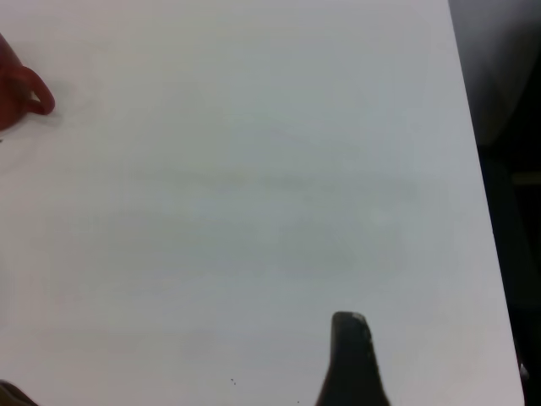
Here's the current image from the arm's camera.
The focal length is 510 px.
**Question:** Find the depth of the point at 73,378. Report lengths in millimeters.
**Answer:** 434 millimeters

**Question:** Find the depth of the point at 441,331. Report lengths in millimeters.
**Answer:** 469 millimeters

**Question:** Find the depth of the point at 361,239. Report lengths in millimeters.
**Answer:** 511 millimeters

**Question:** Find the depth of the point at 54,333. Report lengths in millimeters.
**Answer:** 451 millimeters

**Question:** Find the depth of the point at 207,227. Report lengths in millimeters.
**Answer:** 510 millimeters

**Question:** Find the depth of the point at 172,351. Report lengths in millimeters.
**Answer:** 449 millimeters

